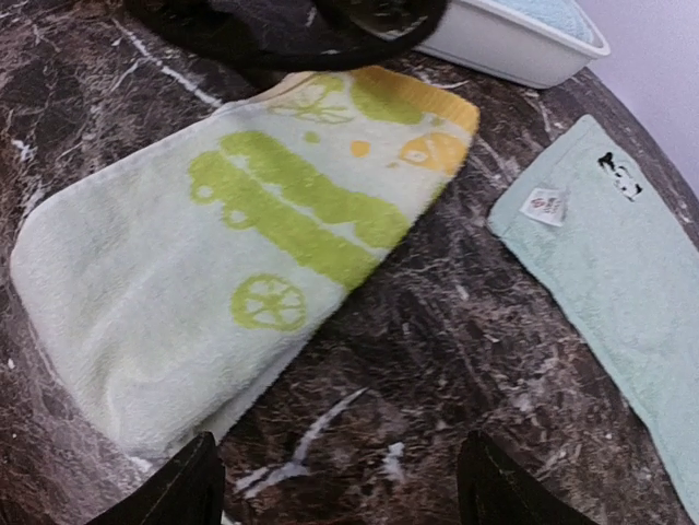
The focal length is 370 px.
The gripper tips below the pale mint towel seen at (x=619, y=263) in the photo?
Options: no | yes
yes
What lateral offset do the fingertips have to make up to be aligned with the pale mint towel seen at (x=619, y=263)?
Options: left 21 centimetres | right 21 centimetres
right 21 centimetres
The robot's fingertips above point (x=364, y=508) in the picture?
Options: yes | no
yes
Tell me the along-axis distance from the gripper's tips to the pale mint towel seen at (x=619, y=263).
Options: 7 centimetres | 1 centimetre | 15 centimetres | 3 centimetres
15 centimetres
